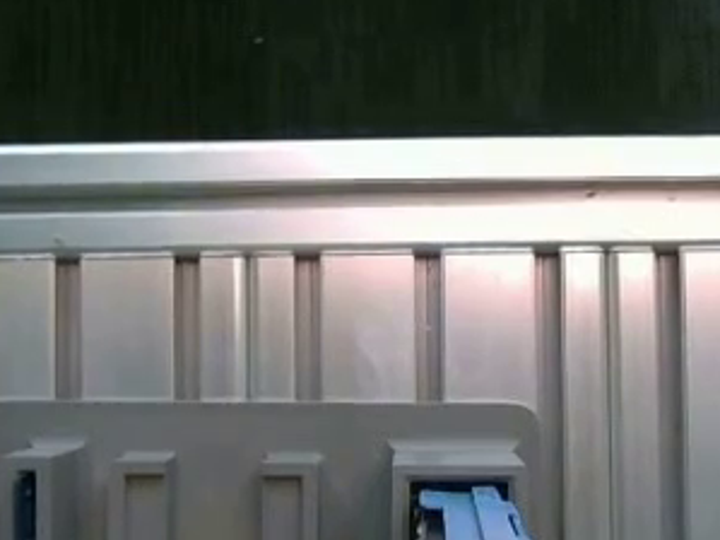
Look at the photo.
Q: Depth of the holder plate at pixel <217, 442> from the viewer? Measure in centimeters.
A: 30.7 cm
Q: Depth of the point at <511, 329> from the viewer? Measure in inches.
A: 12.3 in
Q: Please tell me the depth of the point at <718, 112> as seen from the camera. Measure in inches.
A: 44.4 in
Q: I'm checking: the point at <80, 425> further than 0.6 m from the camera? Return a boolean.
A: false
